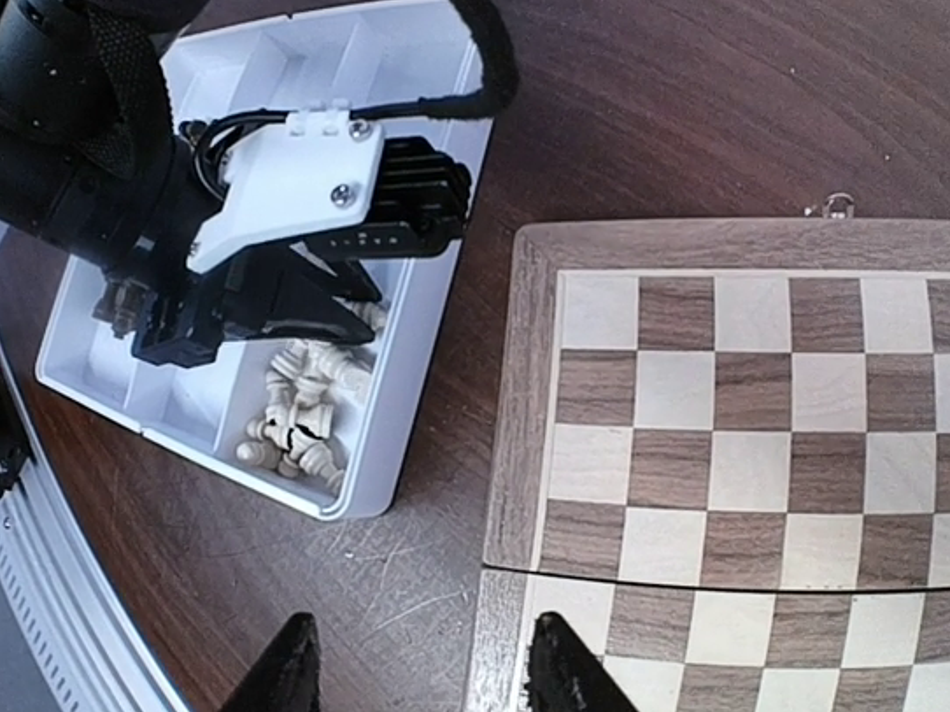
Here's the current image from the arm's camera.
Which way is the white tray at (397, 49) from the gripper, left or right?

left

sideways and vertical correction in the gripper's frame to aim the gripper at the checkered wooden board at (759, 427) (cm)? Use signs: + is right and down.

[12.4, 2.4]

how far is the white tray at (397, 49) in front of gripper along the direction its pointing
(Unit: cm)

31.7

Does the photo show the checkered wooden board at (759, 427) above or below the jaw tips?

above

